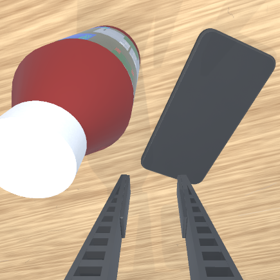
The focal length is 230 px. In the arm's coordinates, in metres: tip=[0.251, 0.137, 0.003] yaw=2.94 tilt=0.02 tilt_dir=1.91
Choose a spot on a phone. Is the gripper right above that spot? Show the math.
Phone: pixel (206, 105)
Going straight down, the gripper lands at: (152, 123)
Gap right in the image ≈ 0.051 m
Gap up in the image ≈ 0.023 m
Image right, in the arm's axes = (cos(yaw), sin(yaw)) = (cos(2.94), sin(2.94)) = (-0.980, 0.200)
Image up, in the arm's axes = (-sin(yaw), cos(yaw)) = (-0.200, -0.980)
Move = gap right × image right + gap up × image up = 0.051 × (-0.980, 0.200) + 0.023 × (-0.200, -0.980) = (-0.055, -0.012) m
Goal = tip + move = (0.251, 0.137) + (-0.055, -0.012) = (0.196, 0.125) m
Distance to move = √((-0.055)² + (-0.012)²) = 0.056 m
Lined up (within 0.02 m)? 0.056 ≥ 0.02, so no
